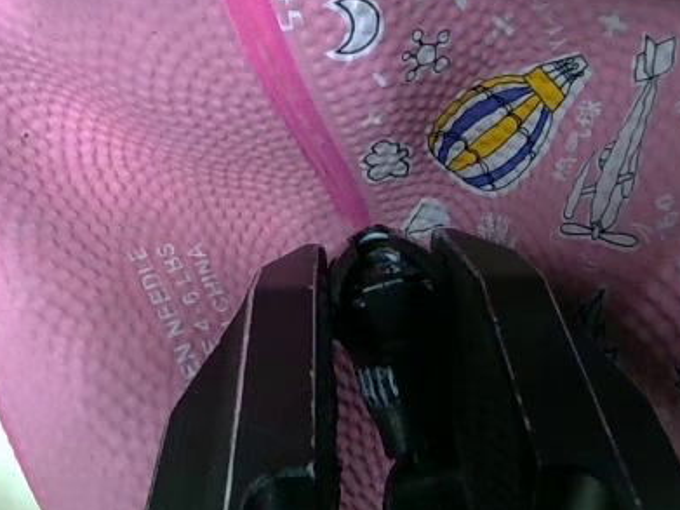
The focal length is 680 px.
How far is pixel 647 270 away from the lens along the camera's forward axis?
8.4 cm

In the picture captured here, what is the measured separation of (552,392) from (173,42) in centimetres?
6.2

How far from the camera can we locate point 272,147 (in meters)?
0.10

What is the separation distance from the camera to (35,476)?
0.11 m

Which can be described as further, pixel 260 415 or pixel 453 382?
pixel 453 382

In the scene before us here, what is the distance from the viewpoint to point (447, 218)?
10.9 cm

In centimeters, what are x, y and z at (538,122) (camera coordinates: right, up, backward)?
(2.7, 1.8, -9.2)

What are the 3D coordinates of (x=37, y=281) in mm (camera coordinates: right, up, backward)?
(-46, -4, -101)

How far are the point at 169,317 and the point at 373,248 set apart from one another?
0.108 feet

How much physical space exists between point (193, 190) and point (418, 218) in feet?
0.11

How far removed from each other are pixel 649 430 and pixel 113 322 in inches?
2.86

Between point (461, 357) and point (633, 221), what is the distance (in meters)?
0.03

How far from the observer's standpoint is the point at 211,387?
70 mm

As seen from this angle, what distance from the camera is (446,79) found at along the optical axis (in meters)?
0.09

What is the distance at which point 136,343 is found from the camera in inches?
3.99

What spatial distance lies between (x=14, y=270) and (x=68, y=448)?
0.097 feet

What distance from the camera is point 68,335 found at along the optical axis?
0.333ft

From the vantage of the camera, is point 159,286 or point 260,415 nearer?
point 260,415

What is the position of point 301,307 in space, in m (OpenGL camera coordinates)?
(-0.005, -0.006, -0.080)

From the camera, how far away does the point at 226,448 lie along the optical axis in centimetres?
6.4
